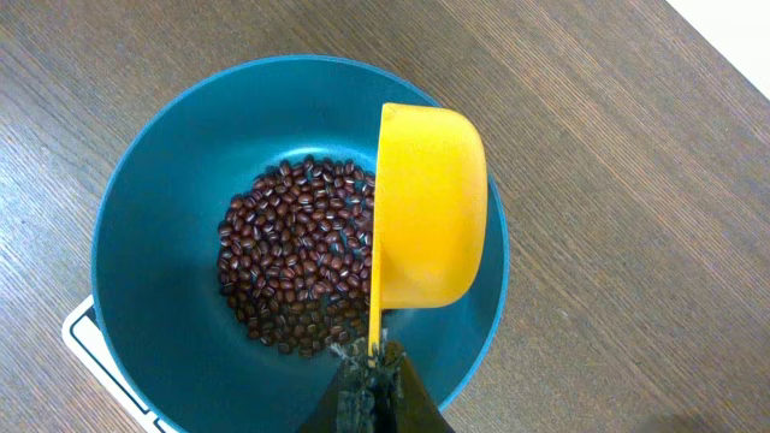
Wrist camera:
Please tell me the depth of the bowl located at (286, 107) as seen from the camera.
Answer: ~195 millimeters
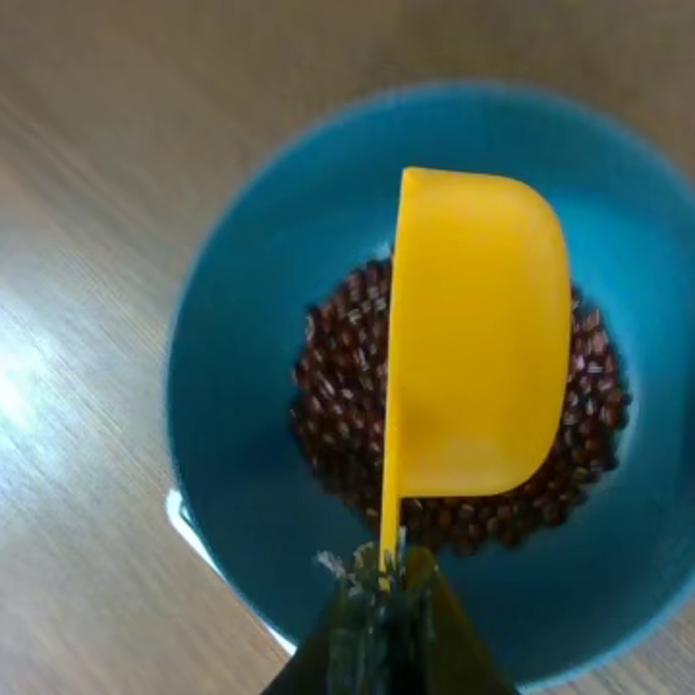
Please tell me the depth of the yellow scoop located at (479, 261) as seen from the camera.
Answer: ~105 millimeters
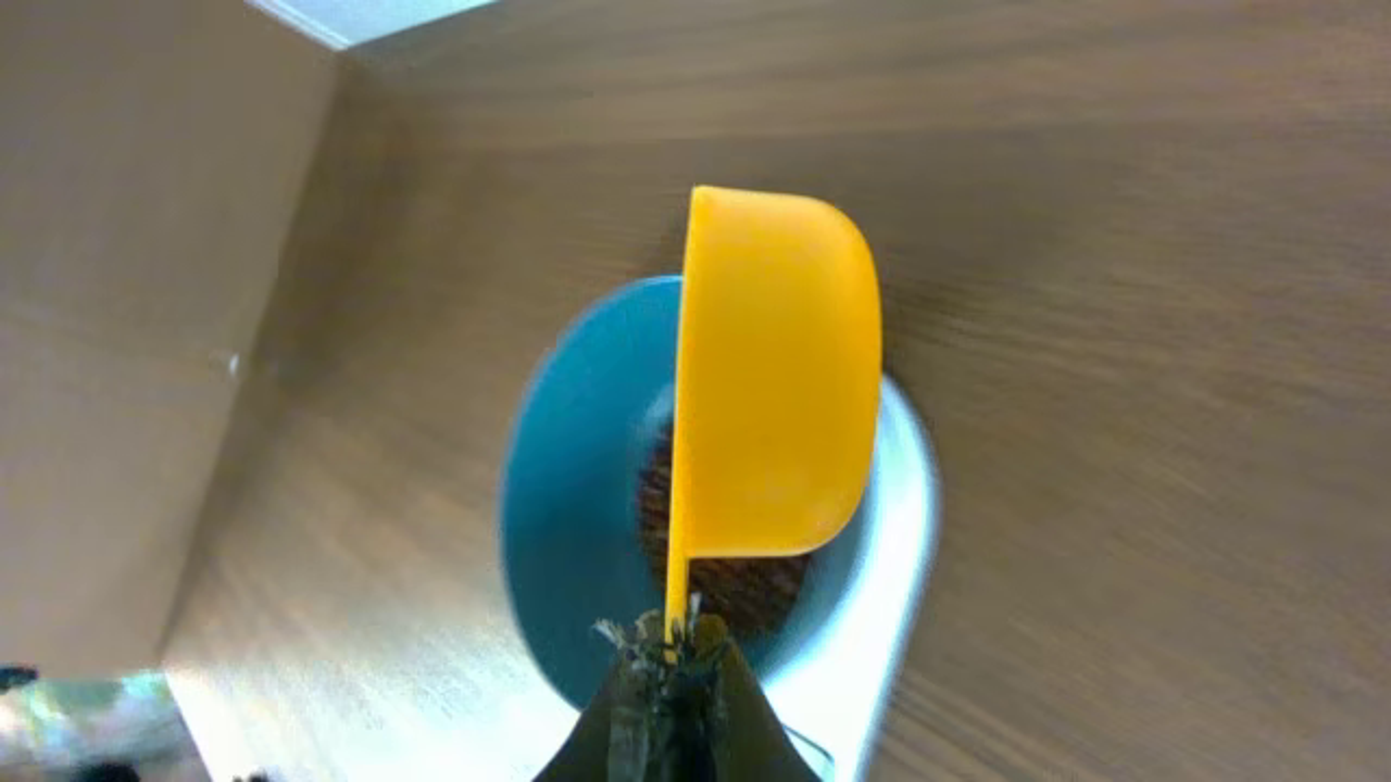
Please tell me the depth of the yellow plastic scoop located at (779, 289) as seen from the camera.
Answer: ~104 millimeters
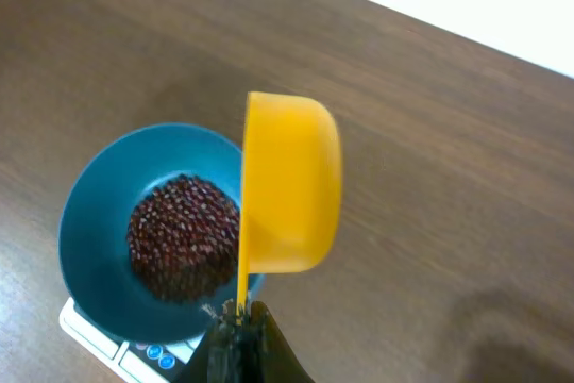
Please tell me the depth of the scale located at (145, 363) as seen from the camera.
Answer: ~316 millimeters
